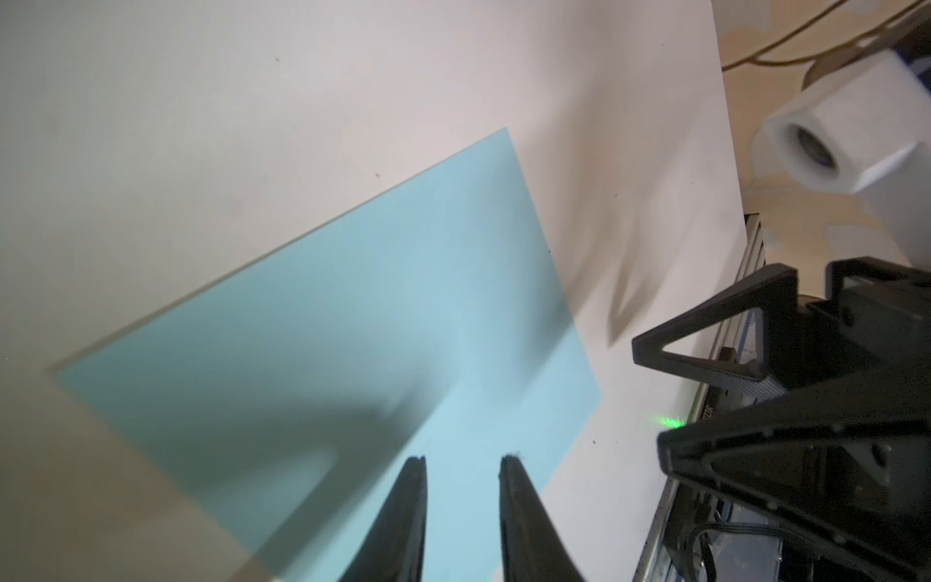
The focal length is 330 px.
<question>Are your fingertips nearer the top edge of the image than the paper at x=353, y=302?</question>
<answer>No.</answer>
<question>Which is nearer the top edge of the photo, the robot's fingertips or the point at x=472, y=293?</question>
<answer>The point at x=472, y=293 is nearer the top of the photo than the robot's fingertips.</answer>
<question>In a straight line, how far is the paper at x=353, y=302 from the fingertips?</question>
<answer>Distance from the claw tips to the paper is estimated at 5.7 cm.</answer>
